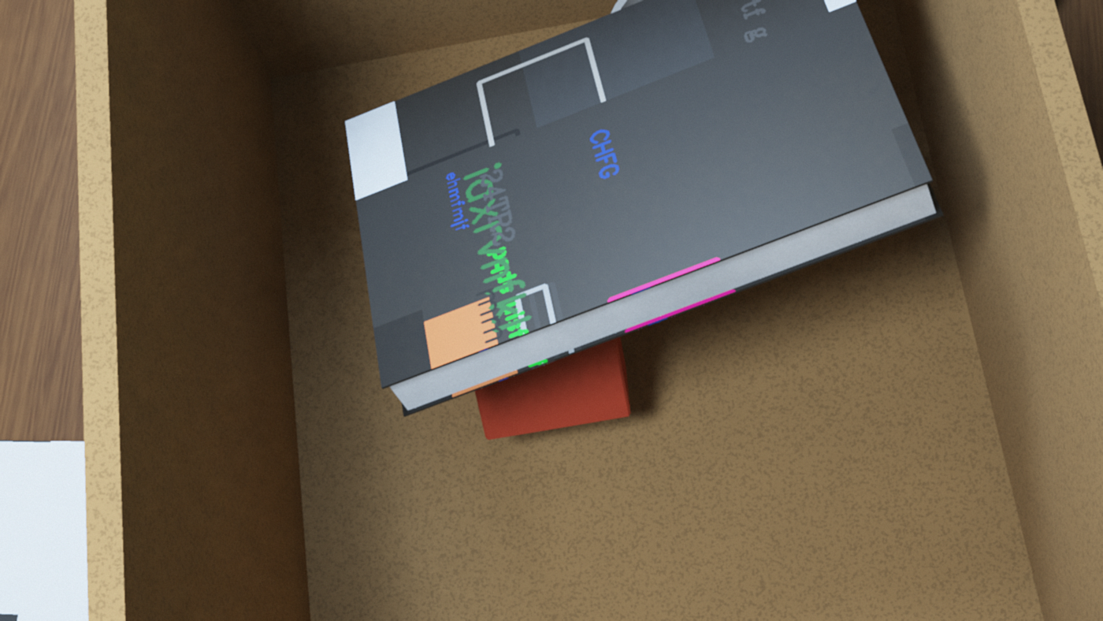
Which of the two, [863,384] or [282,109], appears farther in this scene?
[282,109]

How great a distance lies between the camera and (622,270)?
2.047ft

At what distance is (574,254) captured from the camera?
636 mm

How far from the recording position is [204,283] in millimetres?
649

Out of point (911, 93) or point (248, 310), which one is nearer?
point (248, 310)

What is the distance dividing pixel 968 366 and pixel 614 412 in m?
0.144

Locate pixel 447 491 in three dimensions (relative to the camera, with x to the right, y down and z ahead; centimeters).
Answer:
(-4.2, 7.3, 73.7)

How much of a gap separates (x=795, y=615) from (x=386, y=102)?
0.292m

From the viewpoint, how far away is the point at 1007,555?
69.6cm

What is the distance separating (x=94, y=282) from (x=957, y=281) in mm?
360

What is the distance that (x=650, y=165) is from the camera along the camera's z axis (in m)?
0.648

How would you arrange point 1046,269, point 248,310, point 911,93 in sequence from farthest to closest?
point 911,93, point 248,310, point 1046,269

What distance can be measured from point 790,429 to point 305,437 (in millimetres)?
199

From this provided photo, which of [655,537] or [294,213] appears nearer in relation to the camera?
[655,537]

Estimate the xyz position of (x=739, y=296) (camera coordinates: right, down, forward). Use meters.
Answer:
(0.078, -0.006, 0.753)

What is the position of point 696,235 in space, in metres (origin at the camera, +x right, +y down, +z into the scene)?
(0.049, -0.026, 0.621)

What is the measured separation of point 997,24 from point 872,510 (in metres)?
0.214

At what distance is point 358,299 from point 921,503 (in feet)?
0.815

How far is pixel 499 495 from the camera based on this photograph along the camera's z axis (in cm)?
73.3

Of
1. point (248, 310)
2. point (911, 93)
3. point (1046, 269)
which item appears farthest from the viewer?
point (911, 93)

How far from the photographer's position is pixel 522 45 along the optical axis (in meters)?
0.815

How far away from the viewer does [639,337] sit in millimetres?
752

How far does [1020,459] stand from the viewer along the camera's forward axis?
0.674m
